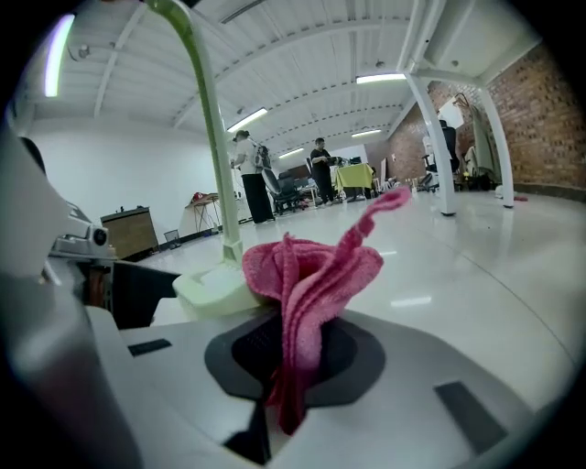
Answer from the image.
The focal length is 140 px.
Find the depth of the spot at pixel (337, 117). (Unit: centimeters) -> 372.7 centimeters, roughly.
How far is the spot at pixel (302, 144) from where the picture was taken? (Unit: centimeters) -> Maybe 546.3 centimeters.
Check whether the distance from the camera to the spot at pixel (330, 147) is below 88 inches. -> no
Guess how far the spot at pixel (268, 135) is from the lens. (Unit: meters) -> It's about 4.212 meters away.
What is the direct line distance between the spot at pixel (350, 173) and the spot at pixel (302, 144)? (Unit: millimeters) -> About 4186 millimeters.
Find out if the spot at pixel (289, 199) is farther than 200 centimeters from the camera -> yes
